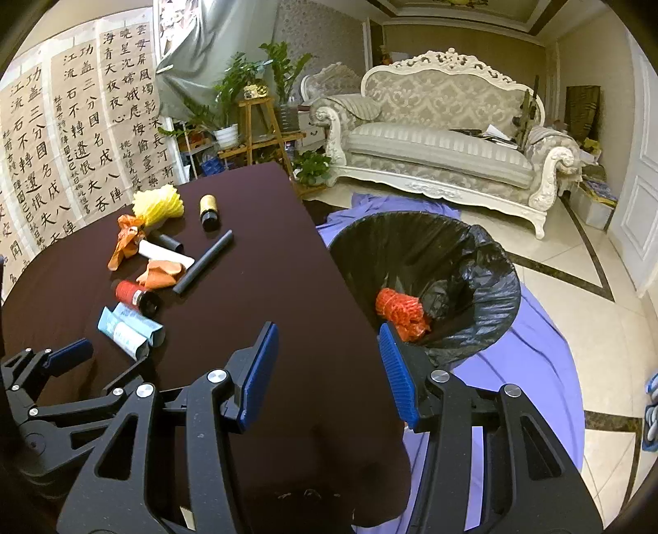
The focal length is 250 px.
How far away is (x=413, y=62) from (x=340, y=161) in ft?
4.093

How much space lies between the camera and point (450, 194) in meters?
1.441

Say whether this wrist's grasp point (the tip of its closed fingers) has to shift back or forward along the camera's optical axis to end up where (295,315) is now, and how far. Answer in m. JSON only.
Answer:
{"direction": "forward", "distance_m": 0.045}

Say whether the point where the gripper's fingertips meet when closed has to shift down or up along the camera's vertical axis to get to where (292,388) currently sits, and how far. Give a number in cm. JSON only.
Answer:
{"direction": "down", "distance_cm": 3.4}

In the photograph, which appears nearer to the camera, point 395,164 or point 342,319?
point 342,319

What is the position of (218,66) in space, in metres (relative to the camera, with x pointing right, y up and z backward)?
(-0.687, 1.230, -1.085)

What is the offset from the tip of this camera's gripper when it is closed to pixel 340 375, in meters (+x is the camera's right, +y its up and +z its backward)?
(0.005, -0.027, -0.009)

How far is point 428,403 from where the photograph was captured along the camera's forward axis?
0.217 feet

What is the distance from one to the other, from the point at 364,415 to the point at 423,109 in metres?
2.191

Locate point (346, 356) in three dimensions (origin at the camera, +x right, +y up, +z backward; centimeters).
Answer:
(1.0, -5.6, -14.8)

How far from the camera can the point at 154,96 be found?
2.695 feet

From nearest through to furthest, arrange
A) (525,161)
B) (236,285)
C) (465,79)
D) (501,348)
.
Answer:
1. (236,285)
2. (501,348)
3. (525,161)
4. (465,79)

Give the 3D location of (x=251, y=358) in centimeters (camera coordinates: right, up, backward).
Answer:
(-2.9, -3.5, -8.7)

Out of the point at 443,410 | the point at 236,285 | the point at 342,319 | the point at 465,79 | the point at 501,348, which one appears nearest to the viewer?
the point at 443,410

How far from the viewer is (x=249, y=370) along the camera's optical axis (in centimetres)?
8.0

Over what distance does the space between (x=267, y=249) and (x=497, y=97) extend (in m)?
2.172

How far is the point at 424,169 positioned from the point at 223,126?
1271 mm

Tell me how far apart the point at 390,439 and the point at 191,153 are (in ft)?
5.566

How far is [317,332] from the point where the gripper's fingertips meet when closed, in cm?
3.6

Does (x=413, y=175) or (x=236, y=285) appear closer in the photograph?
(x=236, y=285)

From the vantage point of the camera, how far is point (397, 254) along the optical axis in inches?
17.17

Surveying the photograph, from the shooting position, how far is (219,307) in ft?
0.599

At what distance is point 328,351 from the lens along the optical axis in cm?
15.1

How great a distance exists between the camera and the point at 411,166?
4.866 ft

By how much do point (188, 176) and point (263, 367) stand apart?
1464mm

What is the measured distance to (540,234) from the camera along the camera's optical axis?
3.945 feet

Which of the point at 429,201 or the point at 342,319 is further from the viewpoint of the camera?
the point at 429,201
